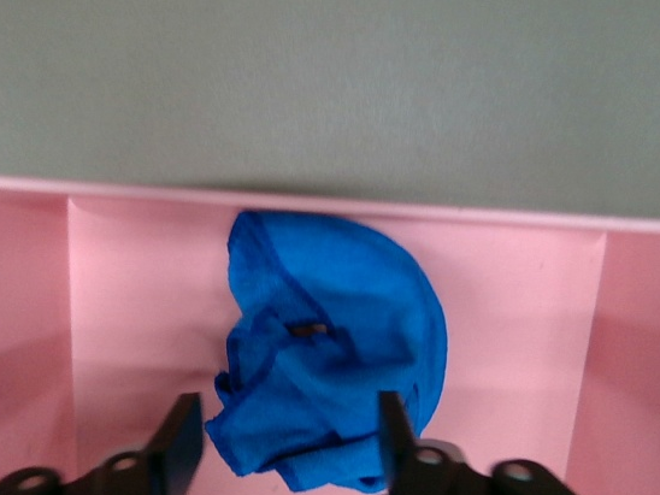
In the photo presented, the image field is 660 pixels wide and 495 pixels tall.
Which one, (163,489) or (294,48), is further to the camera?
(294,48)

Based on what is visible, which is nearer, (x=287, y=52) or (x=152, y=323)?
(x=287, y=52)

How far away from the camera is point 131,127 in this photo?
24.7cm

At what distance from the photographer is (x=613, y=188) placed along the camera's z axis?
0.260m

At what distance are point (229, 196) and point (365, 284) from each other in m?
0.093

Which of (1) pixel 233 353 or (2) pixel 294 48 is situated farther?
(1) pixel 233 353

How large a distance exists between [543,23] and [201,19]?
178 mm

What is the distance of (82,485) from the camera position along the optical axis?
0.111 metres

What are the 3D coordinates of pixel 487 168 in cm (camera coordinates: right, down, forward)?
(8.6, -4.4, 25.6)

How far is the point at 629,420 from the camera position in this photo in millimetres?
245

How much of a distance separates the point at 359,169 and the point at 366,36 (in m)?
0.069

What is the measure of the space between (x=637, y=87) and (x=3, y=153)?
1.132 feet

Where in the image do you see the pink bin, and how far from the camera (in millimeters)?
[534, 314], 272 millimeters

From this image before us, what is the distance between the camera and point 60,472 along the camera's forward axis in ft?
0.869

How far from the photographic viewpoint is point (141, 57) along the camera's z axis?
0.789 feet

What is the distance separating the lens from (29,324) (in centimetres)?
22.9

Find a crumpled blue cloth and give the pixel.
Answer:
(335,342)

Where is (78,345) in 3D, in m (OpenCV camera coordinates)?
(-0.146, 0.057, 0.267)

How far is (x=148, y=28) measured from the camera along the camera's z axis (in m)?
0.238
